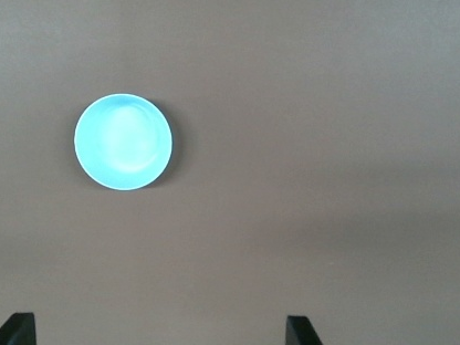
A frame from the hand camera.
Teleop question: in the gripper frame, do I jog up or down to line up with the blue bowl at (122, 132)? Up.
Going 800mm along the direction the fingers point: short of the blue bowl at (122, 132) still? Nope.
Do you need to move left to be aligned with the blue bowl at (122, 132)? Yep.
